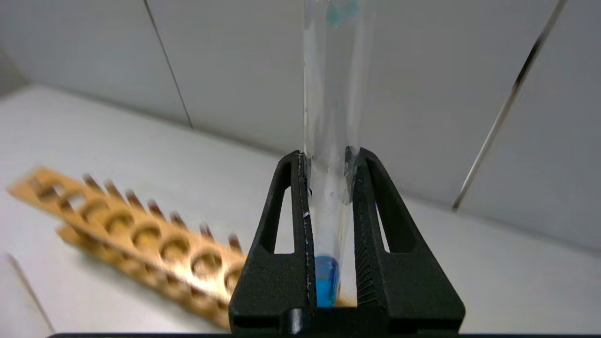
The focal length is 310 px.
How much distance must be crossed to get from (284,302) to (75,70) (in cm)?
62.7

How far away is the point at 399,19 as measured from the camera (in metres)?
0.25

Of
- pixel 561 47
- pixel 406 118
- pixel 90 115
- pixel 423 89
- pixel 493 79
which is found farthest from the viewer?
pixel 90 115

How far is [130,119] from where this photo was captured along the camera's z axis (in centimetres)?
51.6

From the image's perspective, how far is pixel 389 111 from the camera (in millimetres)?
309

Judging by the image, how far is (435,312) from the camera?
0.07 m

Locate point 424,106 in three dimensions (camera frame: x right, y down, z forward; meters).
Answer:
(0.115, -0.063, 0.289)

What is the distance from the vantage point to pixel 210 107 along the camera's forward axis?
0.43 m

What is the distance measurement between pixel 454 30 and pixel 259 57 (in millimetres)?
196

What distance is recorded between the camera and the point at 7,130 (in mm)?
503

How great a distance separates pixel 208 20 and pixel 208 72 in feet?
0.23

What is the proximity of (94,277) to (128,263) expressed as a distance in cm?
4.1

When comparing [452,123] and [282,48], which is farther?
[282,48]

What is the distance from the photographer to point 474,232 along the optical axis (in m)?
0.34

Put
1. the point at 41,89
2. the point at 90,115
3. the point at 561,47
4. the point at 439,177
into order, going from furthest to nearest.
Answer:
the point at 41,89, the point at 90,115, the point at 439,177, the point at 561,47

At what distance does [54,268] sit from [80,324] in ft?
0.27

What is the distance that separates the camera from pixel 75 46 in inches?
18.80

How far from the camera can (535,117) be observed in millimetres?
251

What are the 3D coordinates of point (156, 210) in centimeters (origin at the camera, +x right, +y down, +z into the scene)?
(-13.3, 3.4, 27.6)

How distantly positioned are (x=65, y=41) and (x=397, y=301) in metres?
0.62

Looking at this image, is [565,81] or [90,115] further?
[90,115]

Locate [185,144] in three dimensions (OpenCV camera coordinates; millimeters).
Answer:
(-178, -43, 464)

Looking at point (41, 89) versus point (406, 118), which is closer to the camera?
point (406, 118)
